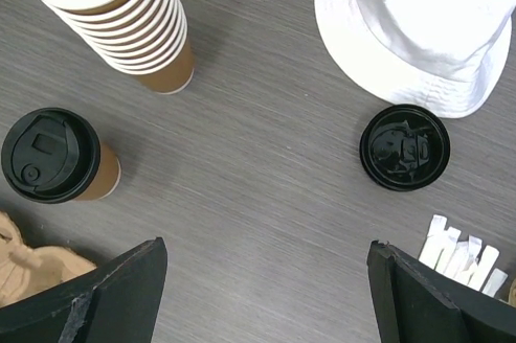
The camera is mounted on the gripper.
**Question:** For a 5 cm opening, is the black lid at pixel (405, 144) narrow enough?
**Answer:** No.

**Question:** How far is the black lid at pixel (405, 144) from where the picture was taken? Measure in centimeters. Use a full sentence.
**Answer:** The black lid at pixel (405, 144) sits 43.4 cm from the camera.

